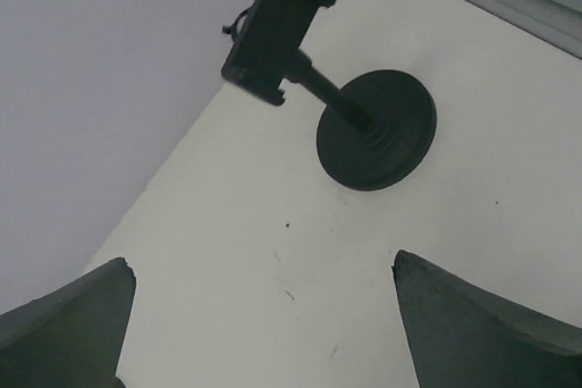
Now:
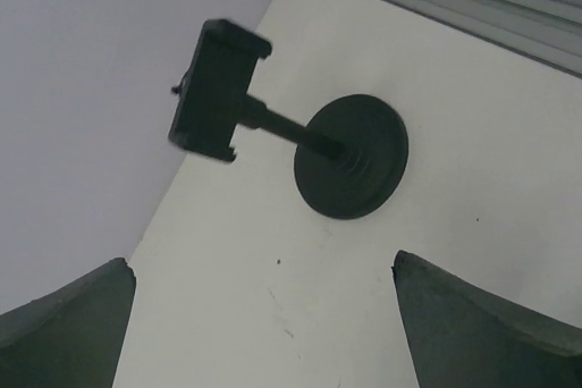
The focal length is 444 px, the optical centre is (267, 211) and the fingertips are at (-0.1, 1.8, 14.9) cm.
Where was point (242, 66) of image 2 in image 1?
[303, 11]
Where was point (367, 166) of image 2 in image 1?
[392, 140]
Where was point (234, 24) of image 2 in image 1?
out of view
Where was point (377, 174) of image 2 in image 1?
[401, 149]
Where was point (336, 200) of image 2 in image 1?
[356, 170]
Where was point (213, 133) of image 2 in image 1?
[268, 73]
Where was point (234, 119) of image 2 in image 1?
[284, 67]
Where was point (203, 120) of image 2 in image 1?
[259, 59]
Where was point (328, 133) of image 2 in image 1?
[360, 102]
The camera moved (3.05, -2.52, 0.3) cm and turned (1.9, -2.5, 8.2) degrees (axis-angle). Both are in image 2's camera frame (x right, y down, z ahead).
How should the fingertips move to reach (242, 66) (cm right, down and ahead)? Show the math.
Match in image 1: (303, 11)
Lens distortion: small
Without the rotation = (303, 11) rotated by (-1.9, 2.5, -8.2) degrees = (294, 23)
Disparity in x = 294 − 242 = 52 px
Pixels from centre = 294 − 267 = 27 px
Depth = (focal length × move right − pixels from centre × move ahead) ÷ disparity = (444 × 3.05 − 27 × 0.3) ÷ 52 = (1354.2 − 8.1) ÷ 52 = 1346.1 ÷ 52 = 25.9 cm
Right of the camera = (x − centre x) × depth ÷ focal length = (242 − 267) × 25.9 ÷ 444 = -1.5 cm
Down from the camera = (y − centre y) × depth ÷ focal length = (66 − 211) × 25.9 ÷ 444 = -8.5 cm
Offset = (right, down, depth) − fingertips = (-1.5, -8.5, 25.9) − (-0.1, 1.8, 14.9) = (-1.4, -10.3, 11.0) cm
Between the fingers? no
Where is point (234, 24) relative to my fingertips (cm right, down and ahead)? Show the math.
Match in image 1: out of view, so can't triangulate
Depth ≈ 23.6 cm
Right of the camera = (x − centre x) × depth ÷ focal length = (234 − 267) × 23.6 ÷ 444 = -1.8 cm
Down from the camera = (y − centre y) × depth ÷ focal length = (24 − 211) × 23.6 ÷ 444 = -9.9 cm
Offset = (right, down, depth) − fingertips = (-1.8, -9.9, 23.6) − (-0.1, 1.8, 14.9) = (-1.7, -11.7, 8.7) cm
Between the fingers? no
